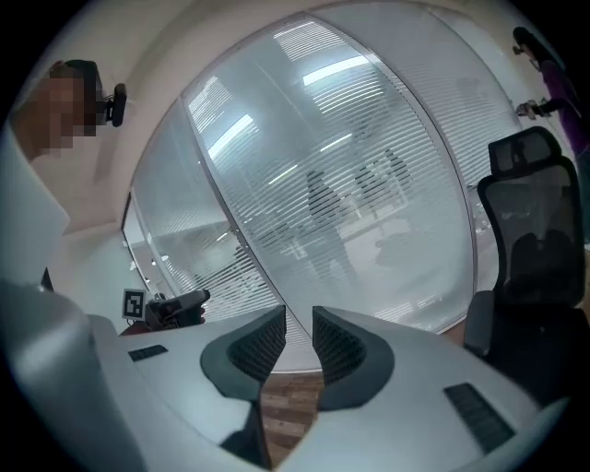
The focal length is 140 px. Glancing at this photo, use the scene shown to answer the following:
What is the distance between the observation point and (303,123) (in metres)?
0.494

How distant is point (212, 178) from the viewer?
63.8 centimetres

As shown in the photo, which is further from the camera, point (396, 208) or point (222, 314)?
point (222, 314)

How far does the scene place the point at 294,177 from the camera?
22.20 inches

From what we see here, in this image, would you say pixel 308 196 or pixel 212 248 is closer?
pixel 308 196

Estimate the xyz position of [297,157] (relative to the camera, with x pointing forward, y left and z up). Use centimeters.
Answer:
(53.9, -0.3, 33.4)

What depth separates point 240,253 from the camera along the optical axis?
71.0 centimetres

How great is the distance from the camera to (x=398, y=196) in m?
0.487

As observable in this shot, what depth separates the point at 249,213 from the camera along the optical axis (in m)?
0.646

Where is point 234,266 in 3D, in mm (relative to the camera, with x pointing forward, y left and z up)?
(743, 352, -174)

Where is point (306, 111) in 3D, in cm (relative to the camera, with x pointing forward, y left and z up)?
(47.4, -4.3, 53.6)

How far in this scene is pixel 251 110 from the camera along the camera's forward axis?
51.2 centimetres

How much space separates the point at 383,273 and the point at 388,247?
0.421 ft

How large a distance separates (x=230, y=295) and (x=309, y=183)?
0.810m

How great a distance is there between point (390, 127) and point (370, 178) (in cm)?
24.5

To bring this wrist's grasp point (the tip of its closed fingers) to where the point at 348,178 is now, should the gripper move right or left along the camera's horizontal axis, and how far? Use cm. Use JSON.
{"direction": "right", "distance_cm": 21.5}

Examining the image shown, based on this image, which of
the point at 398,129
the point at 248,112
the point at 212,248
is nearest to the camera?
the point at 398,129

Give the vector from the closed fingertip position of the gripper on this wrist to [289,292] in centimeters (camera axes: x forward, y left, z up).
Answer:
(60.1, 2.8, -24.7)

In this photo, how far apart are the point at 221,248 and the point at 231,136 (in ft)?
1.951

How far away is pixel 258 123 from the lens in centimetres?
52.6

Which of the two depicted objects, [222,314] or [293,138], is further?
[222,314]

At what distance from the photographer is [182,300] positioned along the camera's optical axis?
215 millimetres

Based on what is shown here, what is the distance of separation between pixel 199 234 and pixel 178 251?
31.4 centimetres

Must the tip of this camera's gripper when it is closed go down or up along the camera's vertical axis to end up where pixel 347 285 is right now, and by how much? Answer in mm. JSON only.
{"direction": "down", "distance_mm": 185}

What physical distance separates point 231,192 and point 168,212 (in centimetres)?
60.4

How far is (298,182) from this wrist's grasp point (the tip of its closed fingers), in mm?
539

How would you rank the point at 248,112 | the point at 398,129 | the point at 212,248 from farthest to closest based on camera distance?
the point at 212,248, the point at 248,112, the point at 398,129
